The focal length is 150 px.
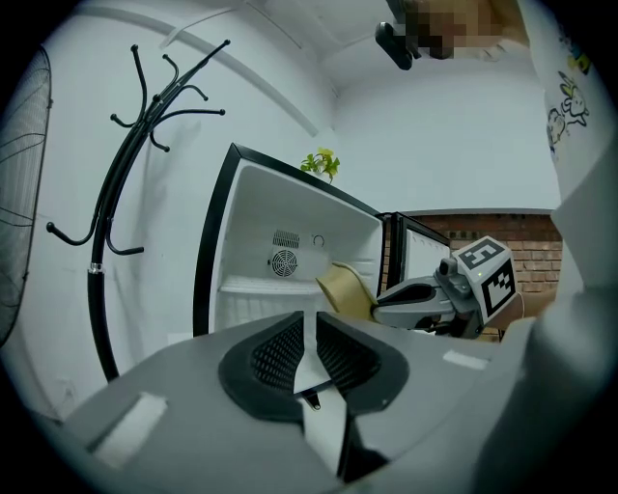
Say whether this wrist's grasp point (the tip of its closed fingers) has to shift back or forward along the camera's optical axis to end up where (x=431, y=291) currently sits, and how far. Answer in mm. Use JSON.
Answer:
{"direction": "forward", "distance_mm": 50}

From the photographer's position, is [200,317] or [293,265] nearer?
[200,317]

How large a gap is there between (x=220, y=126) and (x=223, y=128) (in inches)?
0.68

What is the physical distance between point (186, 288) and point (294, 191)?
567mm

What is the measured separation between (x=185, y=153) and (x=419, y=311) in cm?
83.8

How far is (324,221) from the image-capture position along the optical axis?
1.407 feet

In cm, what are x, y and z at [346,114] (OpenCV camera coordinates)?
(35.7, -129.8, 114.2)

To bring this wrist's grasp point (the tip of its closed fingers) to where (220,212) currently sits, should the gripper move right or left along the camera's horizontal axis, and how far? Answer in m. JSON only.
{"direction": "left", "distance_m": 0.127}

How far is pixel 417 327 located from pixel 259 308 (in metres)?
0.387

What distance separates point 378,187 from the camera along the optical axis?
873mm

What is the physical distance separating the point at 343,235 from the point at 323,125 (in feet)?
3.859

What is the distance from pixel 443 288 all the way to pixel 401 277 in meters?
0.190

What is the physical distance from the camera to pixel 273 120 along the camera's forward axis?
753 millimetres

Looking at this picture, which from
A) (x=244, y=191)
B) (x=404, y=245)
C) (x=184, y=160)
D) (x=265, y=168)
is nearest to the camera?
(x=265, y=168)

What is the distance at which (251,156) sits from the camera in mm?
196

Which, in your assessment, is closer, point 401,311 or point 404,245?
point 401,311

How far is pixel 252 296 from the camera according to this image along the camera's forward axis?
1.269ft

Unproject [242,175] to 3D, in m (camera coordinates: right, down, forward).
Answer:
(-0.107, -0.111, 0.208)

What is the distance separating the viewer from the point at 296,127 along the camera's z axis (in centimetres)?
89.9

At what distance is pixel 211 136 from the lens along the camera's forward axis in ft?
1.649

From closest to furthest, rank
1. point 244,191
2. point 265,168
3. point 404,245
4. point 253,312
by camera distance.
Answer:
point 265,168, point 244,191, point 404,245, point 253,312

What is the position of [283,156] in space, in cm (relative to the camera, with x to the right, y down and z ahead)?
(-16.6, -54.9, 82.2)

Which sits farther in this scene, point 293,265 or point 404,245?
point 293,265

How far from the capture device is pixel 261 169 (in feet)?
0.678

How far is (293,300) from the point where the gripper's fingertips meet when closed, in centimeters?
37.3

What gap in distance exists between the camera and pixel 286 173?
0.228 meters

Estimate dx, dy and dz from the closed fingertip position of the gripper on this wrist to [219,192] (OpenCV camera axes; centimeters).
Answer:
(-13.1, -12.5, 6.4)
